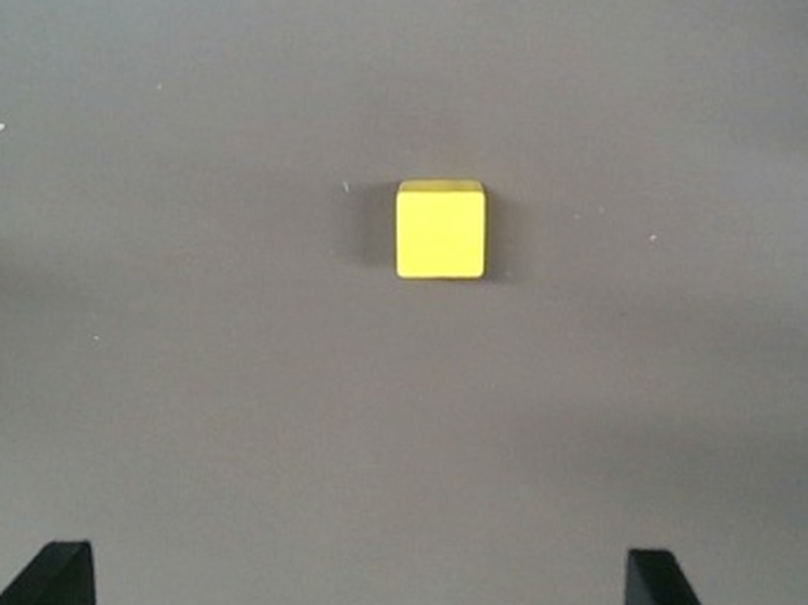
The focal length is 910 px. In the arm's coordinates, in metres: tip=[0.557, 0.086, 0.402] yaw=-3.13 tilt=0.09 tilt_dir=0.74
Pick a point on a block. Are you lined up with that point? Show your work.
Block: pixel (442, 230)
Where the gripper would land: (444, 237)
Error right in the image ≈ -0.001 m
Error up in the image ≈ 0.004 m
Image right, in the arm's axes = (cos(yaw), sin(yaw)) = (cos(-3.13), sin(-3.13)) = (-1.000, -0.012)
Image up, in the arm's axes = (-sin(yaw), cos(yaw)) = (0.012, -1.000)
Move = error right * image right + error up * image up = -0.001 * (-1.000, -0.012) + 0.004 * (0.012, -1.000) = (0.001, -0.004) m
Goal = tip + move = (0.557, 0.086) + (0.001, -0.004) = (0.558, 0.082) m
Length of the move = sqrt(0.001^2 + (-0.004)^2) = 0.004 m
Lined up (within 0.02 m)? 0.004 < 0.02, so yes
